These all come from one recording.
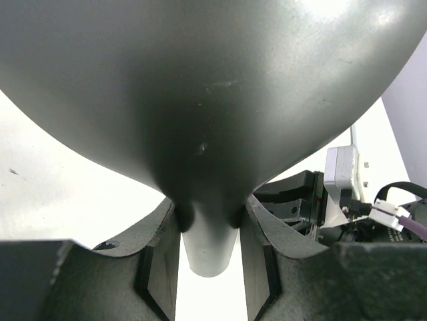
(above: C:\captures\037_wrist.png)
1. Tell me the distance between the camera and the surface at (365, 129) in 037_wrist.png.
Approx. 61.7 cm
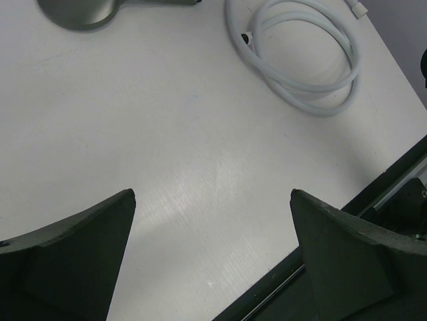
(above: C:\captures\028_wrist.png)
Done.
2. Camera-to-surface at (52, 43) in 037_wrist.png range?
Approx. 6.4 cm
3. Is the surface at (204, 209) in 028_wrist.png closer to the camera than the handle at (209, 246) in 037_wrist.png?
No
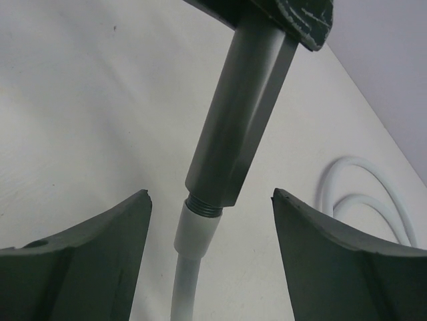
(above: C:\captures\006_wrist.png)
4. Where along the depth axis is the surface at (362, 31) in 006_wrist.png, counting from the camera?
Approx. 51.5 cm
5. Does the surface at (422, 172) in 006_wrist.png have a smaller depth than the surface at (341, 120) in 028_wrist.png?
No
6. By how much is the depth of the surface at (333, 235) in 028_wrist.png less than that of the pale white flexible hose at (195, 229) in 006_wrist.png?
3.8 cm
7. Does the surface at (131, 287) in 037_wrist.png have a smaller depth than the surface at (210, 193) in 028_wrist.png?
Yes
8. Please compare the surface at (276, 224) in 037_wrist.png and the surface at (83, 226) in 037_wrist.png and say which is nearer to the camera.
The surface at (276, 224) in 037_wrist.png
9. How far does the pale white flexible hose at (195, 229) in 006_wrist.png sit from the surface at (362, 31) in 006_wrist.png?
Approx. 56.9 cm
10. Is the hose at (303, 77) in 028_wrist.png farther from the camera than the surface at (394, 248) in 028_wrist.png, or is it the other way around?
The hose at (303, 77) in 028_wrist.png
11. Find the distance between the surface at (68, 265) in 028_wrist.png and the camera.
Approx. 9.0 cm
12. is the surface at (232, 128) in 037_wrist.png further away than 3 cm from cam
Yes
